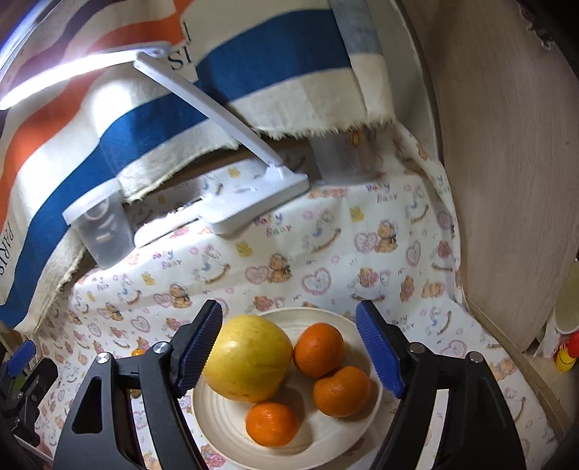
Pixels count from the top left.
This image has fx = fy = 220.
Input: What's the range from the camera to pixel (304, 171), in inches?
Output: 12.4 in
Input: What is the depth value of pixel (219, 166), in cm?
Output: 31.3 cm
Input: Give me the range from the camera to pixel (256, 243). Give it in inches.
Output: 9.5 in
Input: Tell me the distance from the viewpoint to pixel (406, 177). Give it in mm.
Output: 243 mm
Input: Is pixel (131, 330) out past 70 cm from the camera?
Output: no
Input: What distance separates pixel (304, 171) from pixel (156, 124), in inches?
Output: 8.8 in
